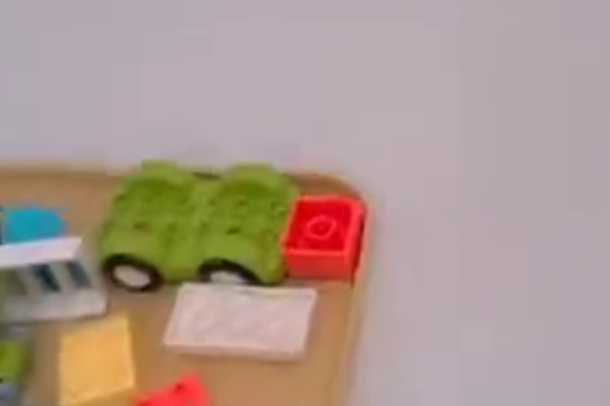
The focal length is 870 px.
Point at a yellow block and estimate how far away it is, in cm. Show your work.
Pixel: (96, 365)
Edge pixels: (58, 367), (132, 357)
Size in pixels = sqrt((132 - 58)^2 + (367 - 357)^2) = 75 px
True size ≈ 3.3 cm
Depth = focal length * true size / size in pixels = 870 * 3.3 / 75 = 38.3 cm
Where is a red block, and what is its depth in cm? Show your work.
Pixel: (325, 237)
Edge pixels: (322, 195), (322, 279)
Size in pixels = 279 - 195 = 84 px
True size ≈ 4.1 cm
Depth = focal length * true size / size in pixels = 870 * 4.1 / 84 = 42.5 cm
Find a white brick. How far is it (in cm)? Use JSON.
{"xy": [239, 318], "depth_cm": 38.7}
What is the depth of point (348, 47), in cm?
51.6
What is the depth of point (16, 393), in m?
0.384
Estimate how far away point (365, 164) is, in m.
0.455
